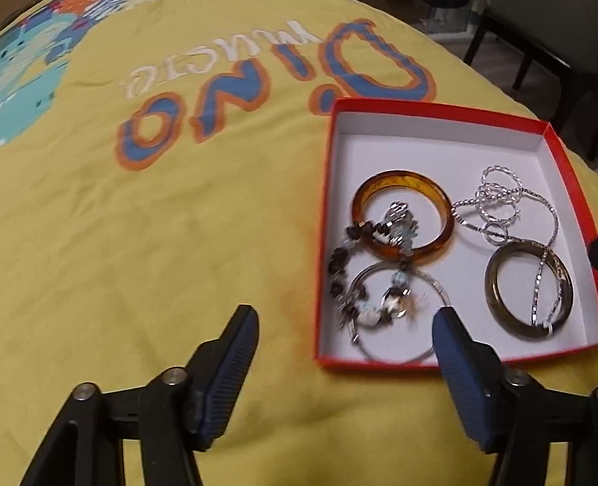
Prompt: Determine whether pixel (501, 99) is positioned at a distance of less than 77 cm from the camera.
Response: yes

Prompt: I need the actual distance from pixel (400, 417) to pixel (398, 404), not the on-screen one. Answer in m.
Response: Just about 0.008 m.

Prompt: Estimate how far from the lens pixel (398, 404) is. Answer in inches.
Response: I'd say 6.5 in.

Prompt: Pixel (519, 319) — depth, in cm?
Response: About 17.9 cm.

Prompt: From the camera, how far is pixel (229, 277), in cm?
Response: Maybe 21.9 cm.

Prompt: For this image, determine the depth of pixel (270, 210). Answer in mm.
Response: Around 244 mm.

